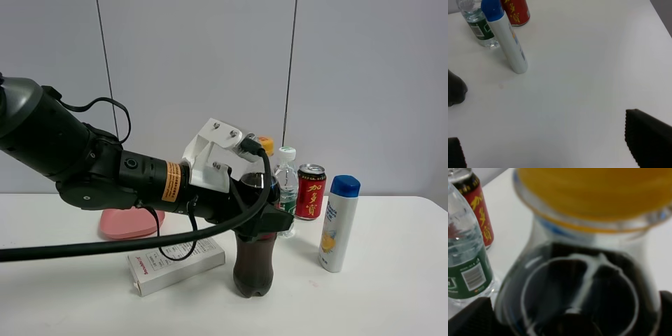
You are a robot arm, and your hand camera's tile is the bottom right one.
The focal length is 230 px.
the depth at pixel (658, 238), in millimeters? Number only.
341
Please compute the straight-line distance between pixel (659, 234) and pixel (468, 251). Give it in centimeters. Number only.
27.9
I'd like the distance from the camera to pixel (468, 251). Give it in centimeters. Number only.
18.5
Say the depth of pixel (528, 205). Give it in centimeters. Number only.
40.1
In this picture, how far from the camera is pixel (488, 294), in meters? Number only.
0.236
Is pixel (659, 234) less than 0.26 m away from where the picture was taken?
No.
